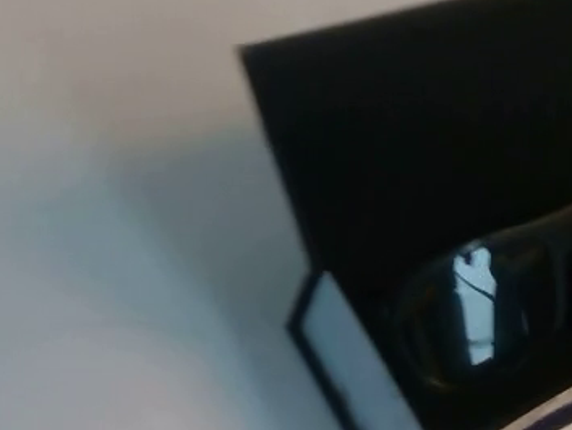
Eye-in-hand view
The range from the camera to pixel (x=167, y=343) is 28.2 cm.
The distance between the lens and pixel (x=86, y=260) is 29.4 cm.
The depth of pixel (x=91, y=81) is 33.3 cm.
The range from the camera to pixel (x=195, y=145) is 32.6 cm.
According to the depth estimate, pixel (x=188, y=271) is 29.7 cm from the camera.
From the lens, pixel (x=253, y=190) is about 32.0 cm away.
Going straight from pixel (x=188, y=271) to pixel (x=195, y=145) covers 4.9 cm.
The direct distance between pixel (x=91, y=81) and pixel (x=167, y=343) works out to 10.0 cm.
